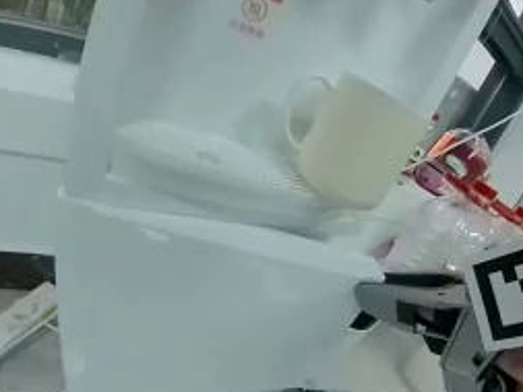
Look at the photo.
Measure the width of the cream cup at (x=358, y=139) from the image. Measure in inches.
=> Looks like 4in.
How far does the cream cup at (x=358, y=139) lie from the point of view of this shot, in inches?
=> 9in from the camera.
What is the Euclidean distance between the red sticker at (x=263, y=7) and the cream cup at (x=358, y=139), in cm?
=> Roughly 12cm.
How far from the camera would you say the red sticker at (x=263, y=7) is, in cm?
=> 20cm from the camera.
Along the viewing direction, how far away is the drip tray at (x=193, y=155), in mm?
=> The drip tray at (x=193, y=155) sits about 207mm away.
